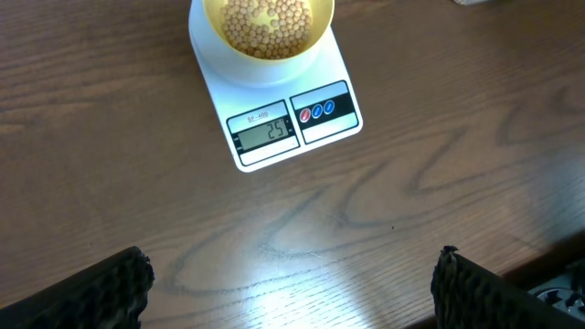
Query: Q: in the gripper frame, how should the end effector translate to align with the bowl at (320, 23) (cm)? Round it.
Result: Right by 3 cm; up by 7 cm
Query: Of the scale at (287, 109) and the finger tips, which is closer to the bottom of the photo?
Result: The finger tips
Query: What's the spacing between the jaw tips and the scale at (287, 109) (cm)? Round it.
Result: 25 cm
